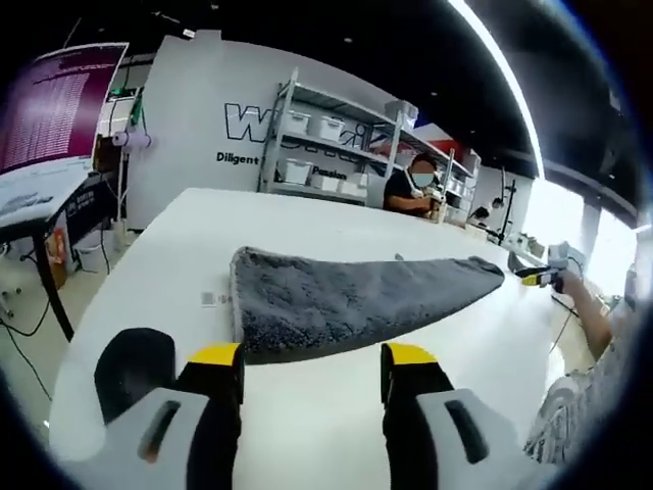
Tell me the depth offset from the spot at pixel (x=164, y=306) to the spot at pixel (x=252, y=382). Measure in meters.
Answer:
Around -0.04m
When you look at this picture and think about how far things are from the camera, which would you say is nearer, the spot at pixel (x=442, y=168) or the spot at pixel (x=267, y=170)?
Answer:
The spot at pixel (x=267, y=170)
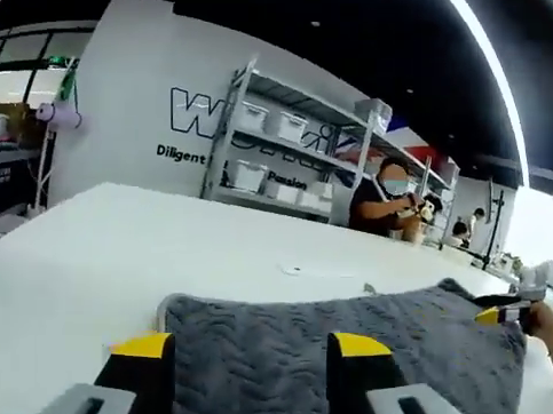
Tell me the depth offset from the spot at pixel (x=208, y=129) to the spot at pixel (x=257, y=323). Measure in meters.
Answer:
Around -2.21m
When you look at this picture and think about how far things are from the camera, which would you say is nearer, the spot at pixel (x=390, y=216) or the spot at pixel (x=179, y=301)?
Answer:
The spot at pixel (x=179, y=301)
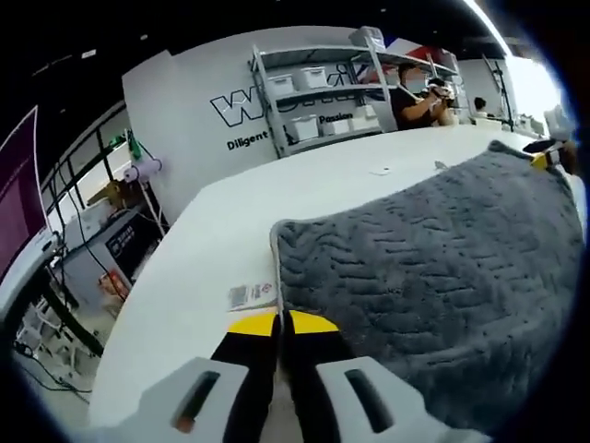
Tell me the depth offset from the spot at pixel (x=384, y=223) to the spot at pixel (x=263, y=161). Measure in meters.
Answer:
Around 2.28m
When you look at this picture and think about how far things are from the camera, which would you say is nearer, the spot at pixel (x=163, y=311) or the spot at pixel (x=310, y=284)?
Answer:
The spot at pixel (x=310, y=284)
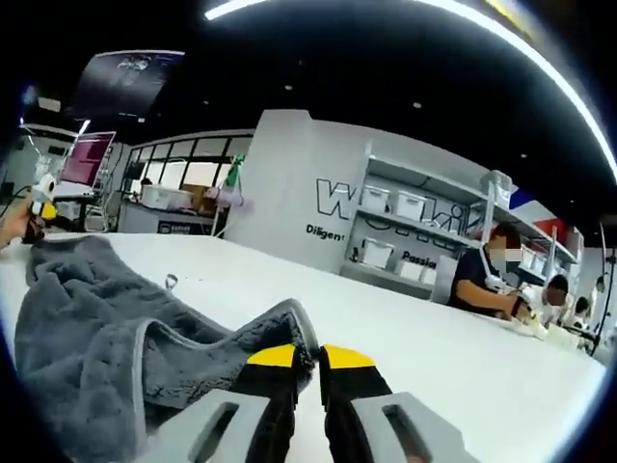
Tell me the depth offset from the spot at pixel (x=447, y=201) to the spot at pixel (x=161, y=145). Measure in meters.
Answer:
Around 1.59m
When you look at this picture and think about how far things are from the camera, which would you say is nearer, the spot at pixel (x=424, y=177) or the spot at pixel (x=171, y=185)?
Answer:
The spot at pixel (x=424, y=177)
